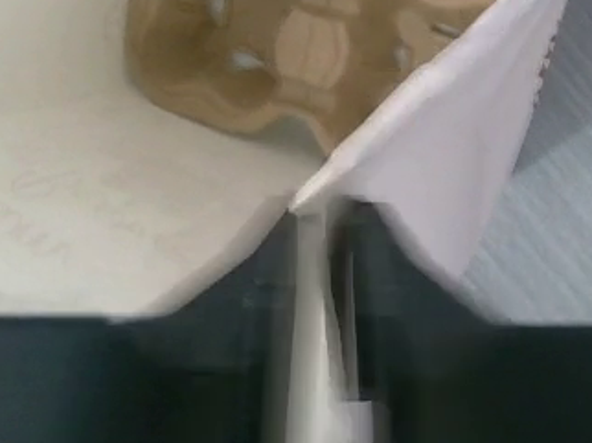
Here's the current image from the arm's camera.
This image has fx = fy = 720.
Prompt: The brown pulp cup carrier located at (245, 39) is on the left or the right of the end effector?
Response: Hmm, left.

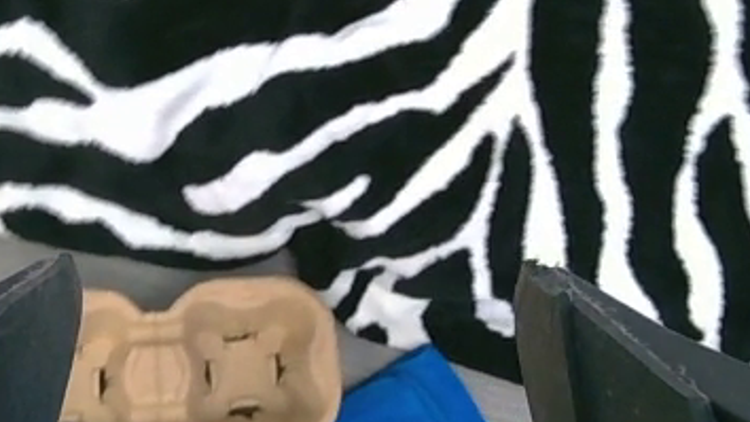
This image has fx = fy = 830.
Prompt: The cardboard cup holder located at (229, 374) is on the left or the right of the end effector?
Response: Hmm, left.

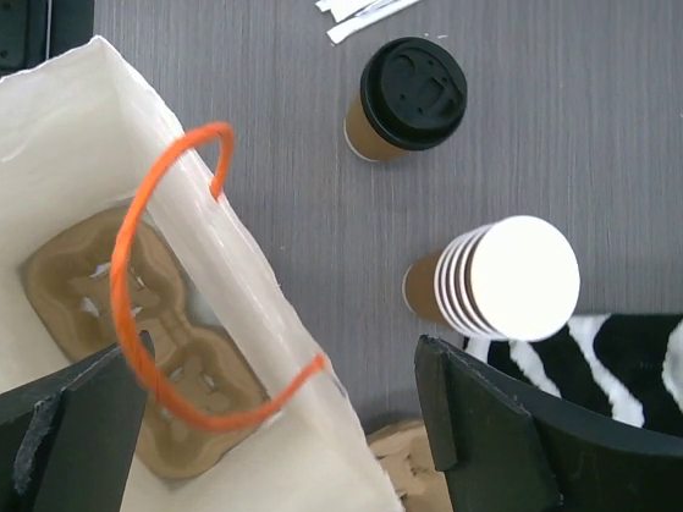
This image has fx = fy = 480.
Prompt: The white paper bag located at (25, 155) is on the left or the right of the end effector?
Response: Hmm, left.

